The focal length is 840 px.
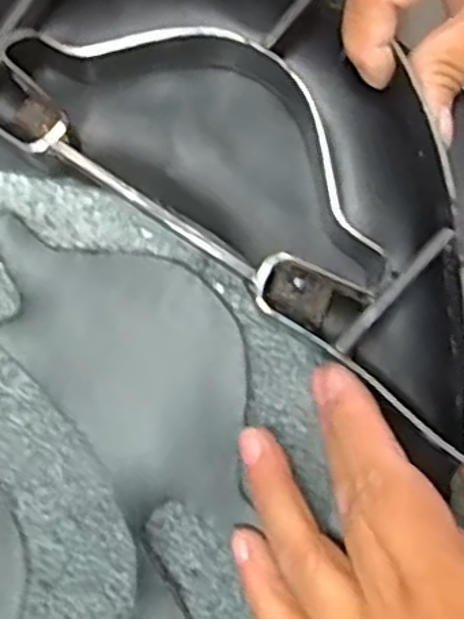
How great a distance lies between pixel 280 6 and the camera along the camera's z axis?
332 mm

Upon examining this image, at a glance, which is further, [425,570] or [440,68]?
[440,68]

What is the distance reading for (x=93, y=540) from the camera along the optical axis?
1.026 ft

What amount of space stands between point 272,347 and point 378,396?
0.05 metres

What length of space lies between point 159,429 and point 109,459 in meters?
0.02

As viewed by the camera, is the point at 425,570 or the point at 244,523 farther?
the point at 244,523

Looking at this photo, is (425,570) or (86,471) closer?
(425,570)

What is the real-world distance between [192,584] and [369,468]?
8.8 centimetres

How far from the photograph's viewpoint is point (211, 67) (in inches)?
12.96

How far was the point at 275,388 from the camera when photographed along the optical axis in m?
0.32

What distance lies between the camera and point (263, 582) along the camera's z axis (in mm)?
297

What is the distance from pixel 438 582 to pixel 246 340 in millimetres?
108

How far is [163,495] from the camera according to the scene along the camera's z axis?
0.31m

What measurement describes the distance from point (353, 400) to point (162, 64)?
0.15 meters

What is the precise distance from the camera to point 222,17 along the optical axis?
0.33 meters

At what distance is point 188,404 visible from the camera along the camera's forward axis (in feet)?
1.04

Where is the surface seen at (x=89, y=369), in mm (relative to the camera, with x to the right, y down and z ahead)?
(-54, 22, 318)

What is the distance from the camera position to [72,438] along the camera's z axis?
0.32 meters

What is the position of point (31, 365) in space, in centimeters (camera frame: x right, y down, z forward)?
(-7.6, 2.1, 31.8)

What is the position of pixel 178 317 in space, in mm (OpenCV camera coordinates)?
(-20, 3, 319)

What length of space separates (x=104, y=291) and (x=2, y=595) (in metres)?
0.12
